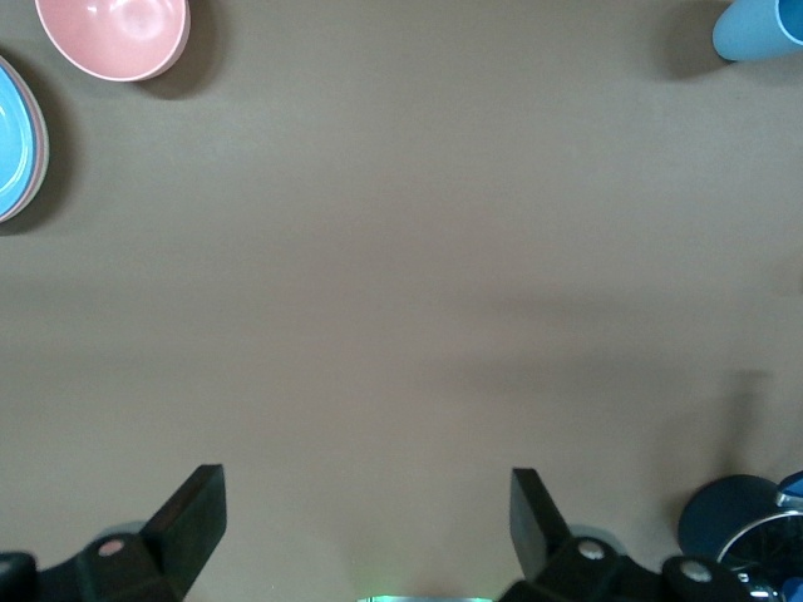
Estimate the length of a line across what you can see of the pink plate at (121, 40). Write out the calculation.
Physical span ~ 12.5 cm
Edge pixels: (52, 40), (186, 40)
Apparent span = 186 - 52 = 134 px
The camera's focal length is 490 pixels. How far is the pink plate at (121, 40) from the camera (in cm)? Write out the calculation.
Depth = focal length * physical span / apparent span = 490 * 12.5 / 134 = 45.7 cm
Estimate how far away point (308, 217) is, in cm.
54.6
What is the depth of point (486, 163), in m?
0.54
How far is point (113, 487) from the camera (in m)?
0.62
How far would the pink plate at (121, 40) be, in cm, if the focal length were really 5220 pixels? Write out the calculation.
Depth = focal length * physical span / apparent span = 5220 * 12.5 / 134 = 486.9 cm
